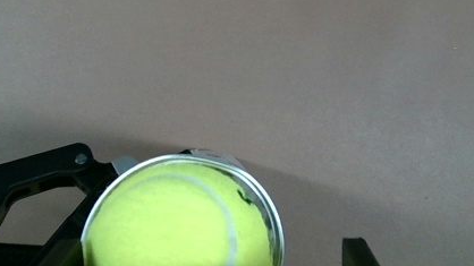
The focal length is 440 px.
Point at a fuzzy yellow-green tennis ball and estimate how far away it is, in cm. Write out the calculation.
Position in the image: (177, 252)
Edge pixels: (84, 258), (271, 258)
Size in pixels = 271 - 84 = 187 px
True size: about 6.4 cm
Distance = focal length * true size / size in pixels = 440 * 6.4 / 187 = 15.1 cm
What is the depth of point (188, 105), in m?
0.37
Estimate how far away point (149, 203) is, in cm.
14.9
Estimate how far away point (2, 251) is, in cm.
16.7
